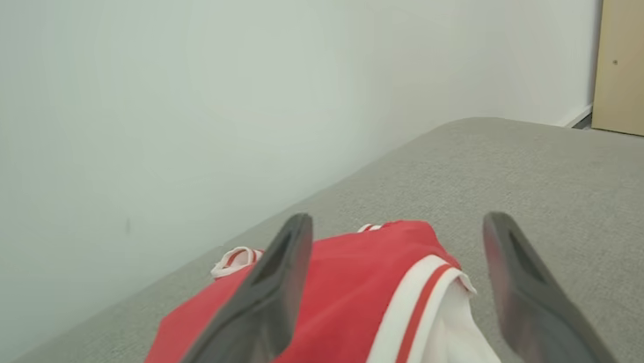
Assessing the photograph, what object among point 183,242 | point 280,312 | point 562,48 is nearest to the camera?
point 280,312

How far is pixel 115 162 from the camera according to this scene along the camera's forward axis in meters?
0.508

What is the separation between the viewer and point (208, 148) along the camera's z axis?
56.8cm

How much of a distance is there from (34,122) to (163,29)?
0.161 metres

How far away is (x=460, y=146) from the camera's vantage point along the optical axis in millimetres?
547

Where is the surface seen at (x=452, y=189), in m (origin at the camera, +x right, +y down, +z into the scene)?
(0.138, 0.008, 0.433)

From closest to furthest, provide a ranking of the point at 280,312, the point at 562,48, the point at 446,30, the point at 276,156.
the point at 280,312, the point at 276,156, the point at 446,30, the point at 562,48

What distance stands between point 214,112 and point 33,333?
31.2 cm

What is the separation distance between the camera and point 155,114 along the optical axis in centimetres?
52.4

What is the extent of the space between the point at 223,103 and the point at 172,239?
0.181m

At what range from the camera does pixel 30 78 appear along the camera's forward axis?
1.483ft

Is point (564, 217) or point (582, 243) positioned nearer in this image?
point (582, 243)

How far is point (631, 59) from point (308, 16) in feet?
2.995

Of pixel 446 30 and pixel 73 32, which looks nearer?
pixel 73 32

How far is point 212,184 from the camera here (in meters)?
0.578

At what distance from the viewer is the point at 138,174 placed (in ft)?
1.721

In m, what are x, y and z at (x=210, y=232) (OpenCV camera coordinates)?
(-0.143, 0.068, 0.588)

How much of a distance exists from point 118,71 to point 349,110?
0.321 metres

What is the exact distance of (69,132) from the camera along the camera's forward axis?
47.7 cm

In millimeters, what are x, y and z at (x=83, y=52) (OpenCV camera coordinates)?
(-235, -128, 473)

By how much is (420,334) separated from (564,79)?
117.7 cm

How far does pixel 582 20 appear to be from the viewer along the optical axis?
3.533 feet

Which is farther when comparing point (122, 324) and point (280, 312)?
point (122, 324)
